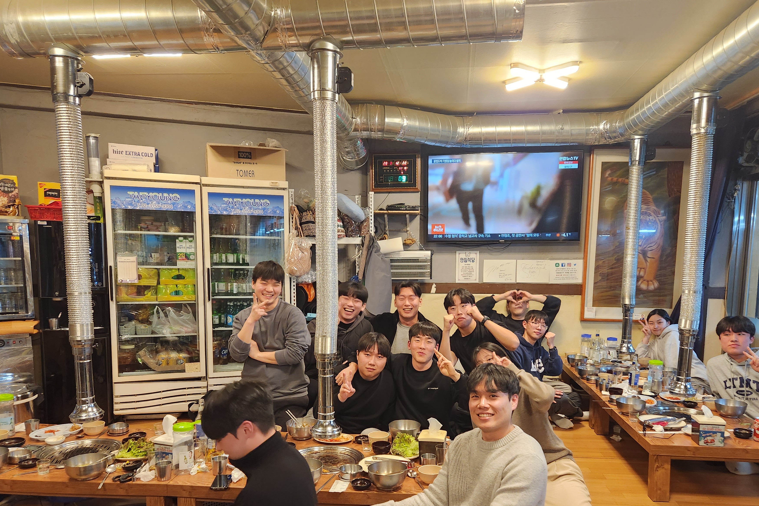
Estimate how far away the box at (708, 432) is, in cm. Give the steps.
Edges: (691, 430), (725, 430)
Actual size ≈ 17.5 cm
Apparent size = 725 - 691 = 34 px
Focal length ≈ 580 px
Depth = focal length × actual size / apparent size = 580 × 17.5 / 34 = 298.5 cm
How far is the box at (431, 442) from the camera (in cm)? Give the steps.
Edges: (417, 437), (446, 437)
Actual size ≈ 13.5 cm
Apparent size = 446 - 417 = 29 px
Depth = focal length × actual size / apparent size = 580 × 13.5 / 29 = 270.0 cm
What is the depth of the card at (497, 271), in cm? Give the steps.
Edges: (483, 271), (515, 271)
Actual size ≈ 30.7 cm
Apparent size = 515 - 483 = 32 px
Depth = focal length × actual size / apparent size = 580 × 30.7 / 32 = 556.4 cm
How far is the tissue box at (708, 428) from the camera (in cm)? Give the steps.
Edges: (691, 430), (725, 430)
Actual size ≈ 17.5 cm
Apparent size = 725 - 691 = 34 px
Depth = focal length × actual size / apparent size = 580 × 17.5 / 34 = 298.5 cm
